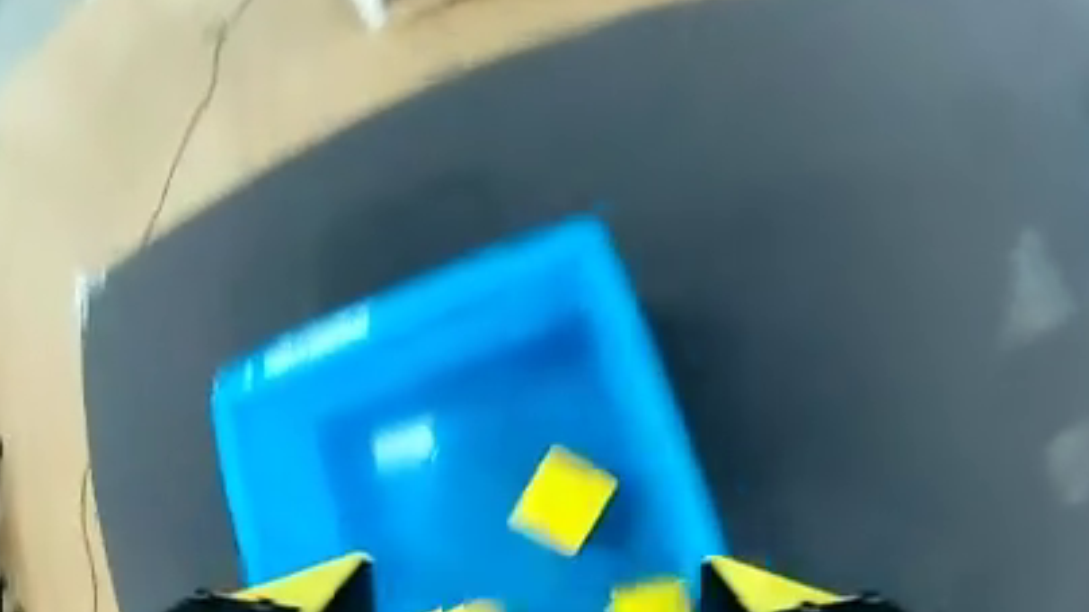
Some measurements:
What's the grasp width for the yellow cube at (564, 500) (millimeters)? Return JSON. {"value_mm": 32}
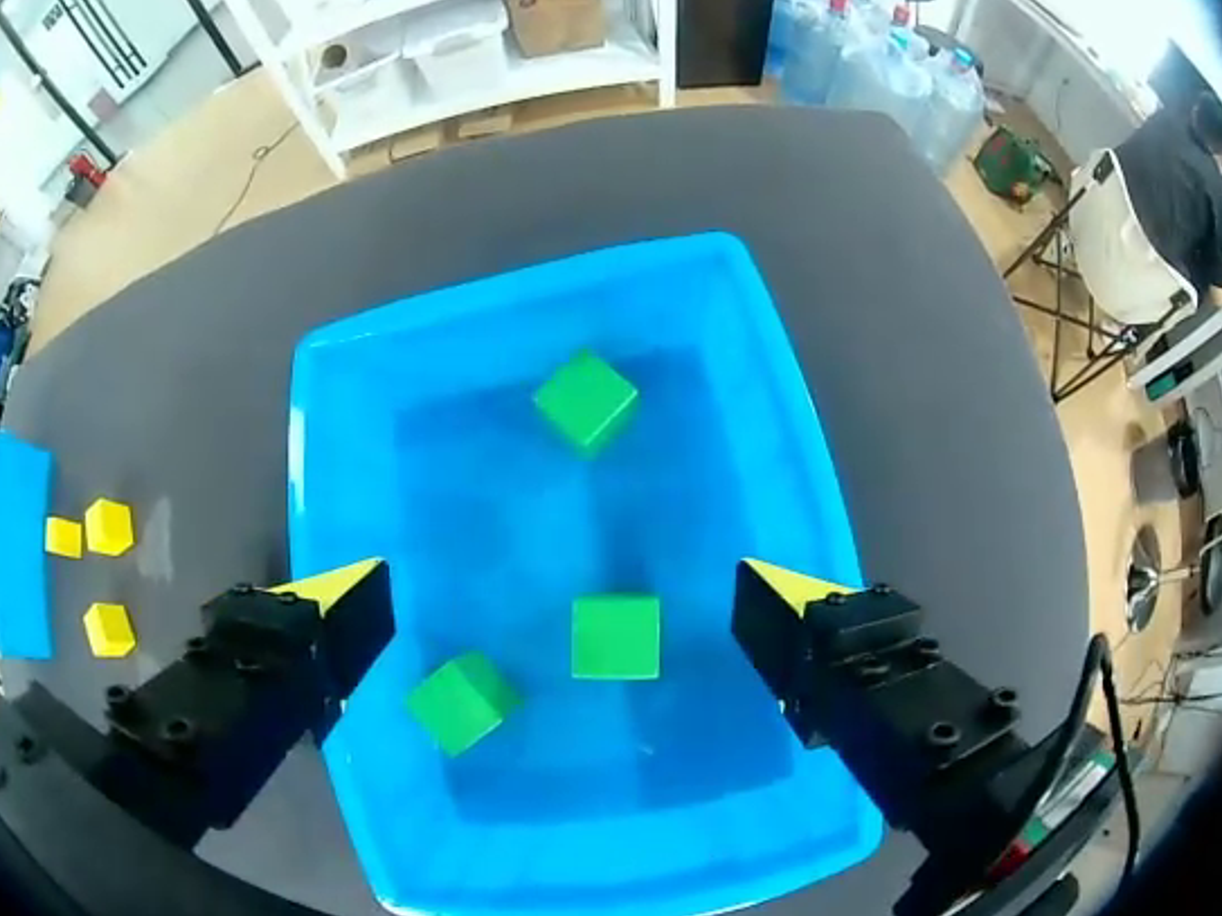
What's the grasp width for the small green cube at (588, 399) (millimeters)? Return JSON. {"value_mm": 32}
